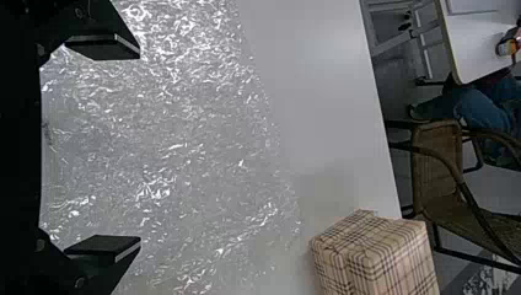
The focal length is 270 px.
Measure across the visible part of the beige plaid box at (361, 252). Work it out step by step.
Physical span ≈ 13.0 cm
Edges: (313, 252), (430, 252)
Span in pixels = 430 - 313 = 117 px
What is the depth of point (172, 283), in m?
0.244
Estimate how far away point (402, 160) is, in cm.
175.3
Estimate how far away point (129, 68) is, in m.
0.217
